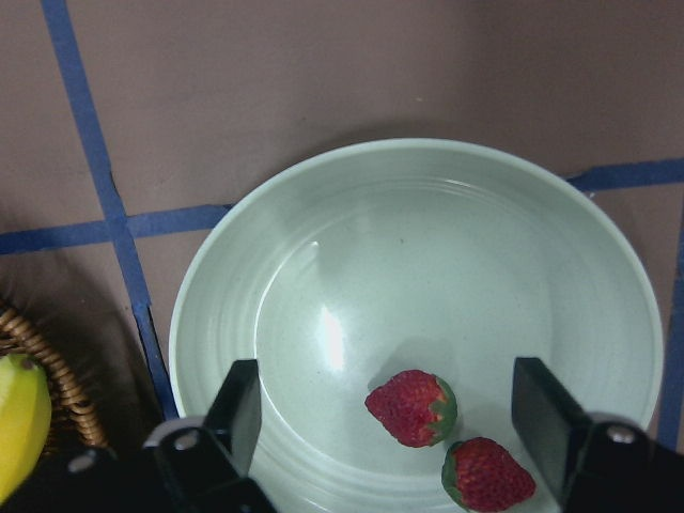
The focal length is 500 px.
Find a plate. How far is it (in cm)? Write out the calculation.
Position in the image: (428, 246)
Edges: (171, 325), (661, 325)
Apparent size = 661 − 171 = 490 px
Actual size ≈ 18.6 cm
Depth = focal length × actual size ÷ apparent size = 500 × 18.6 ÷ 490 = 19.0 cm
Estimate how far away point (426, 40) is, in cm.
18.3
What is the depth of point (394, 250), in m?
0.206
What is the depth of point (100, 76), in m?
0.194
